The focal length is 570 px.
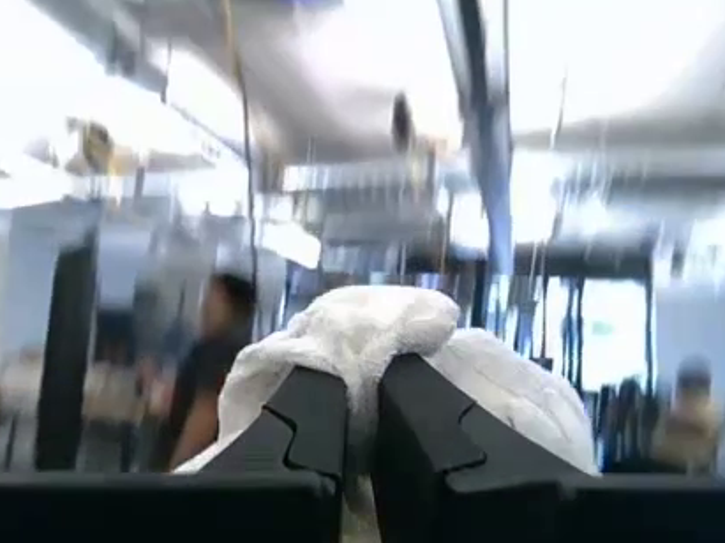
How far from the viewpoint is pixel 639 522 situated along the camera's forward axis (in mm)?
37

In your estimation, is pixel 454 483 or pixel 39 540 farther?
pixel 454 483

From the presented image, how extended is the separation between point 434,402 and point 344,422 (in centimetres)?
1.3

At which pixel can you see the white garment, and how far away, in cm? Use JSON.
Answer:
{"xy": [353, 334], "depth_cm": 9.8}

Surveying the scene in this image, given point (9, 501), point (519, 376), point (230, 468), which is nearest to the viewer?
point (9, 501)

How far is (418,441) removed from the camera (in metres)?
0.069

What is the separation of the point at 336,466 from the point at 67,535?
0.031m

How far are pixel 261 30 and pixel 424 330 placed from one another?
3.293 m

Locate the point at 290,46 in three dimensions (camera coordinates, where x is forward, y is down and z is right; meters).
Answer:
(3.169, -1.269, -0.413)

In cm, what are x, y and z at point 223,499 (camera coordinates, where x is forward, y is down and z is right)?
(3.4, 1.4, -0.8)

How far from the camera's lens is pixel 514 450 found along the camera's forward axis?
6.4 centimetres

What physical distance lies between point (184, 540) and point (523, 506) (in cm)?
2.7

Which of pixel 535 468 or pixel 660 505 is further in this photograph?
pixel 535 468

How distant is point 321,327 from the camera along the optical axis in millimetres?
97

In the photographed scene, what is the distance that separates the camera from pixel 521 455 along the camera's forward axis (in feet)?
0.207

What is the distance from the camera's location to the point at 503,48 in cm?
185.2

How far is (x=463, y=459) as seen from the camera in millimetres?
63

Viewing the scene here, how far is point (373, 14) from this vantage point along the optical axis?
2873mm
